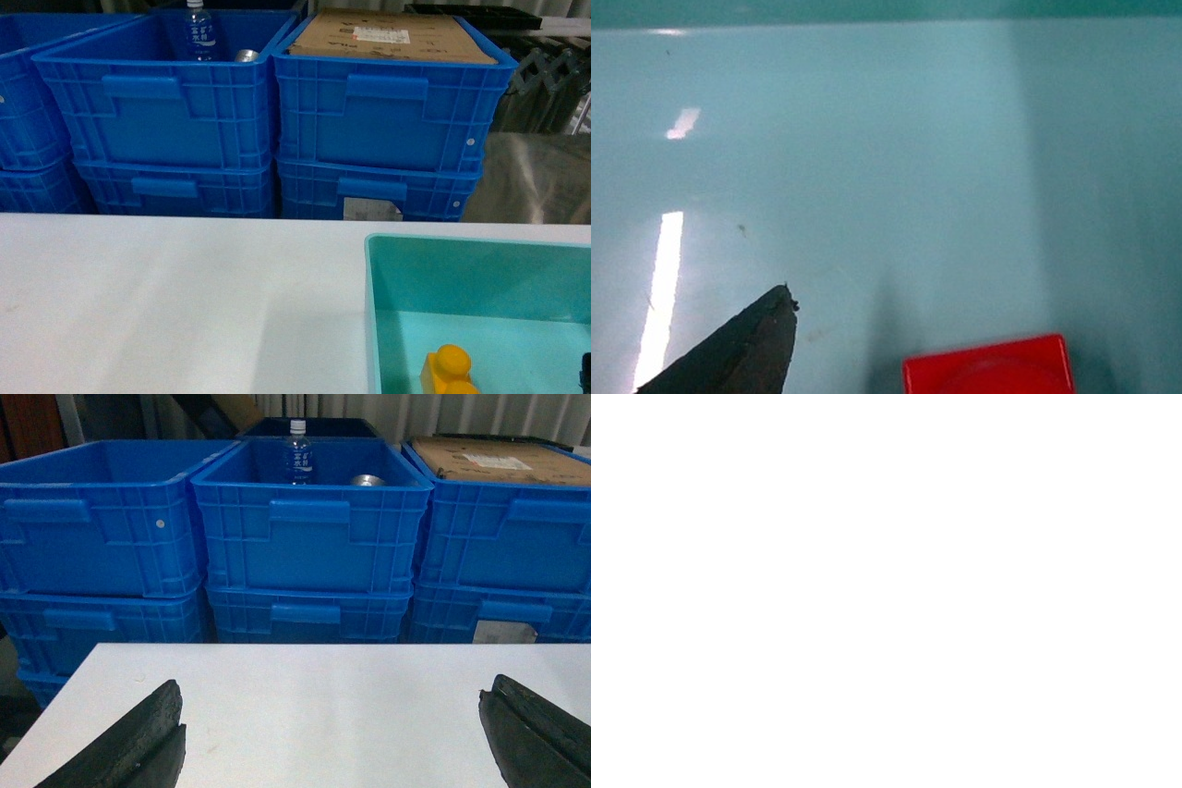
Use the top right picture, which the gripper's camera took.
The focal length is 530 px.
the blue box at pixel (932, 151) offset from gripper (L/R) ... left: 2 cm
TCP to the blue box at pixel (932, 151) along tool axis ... 5 cm
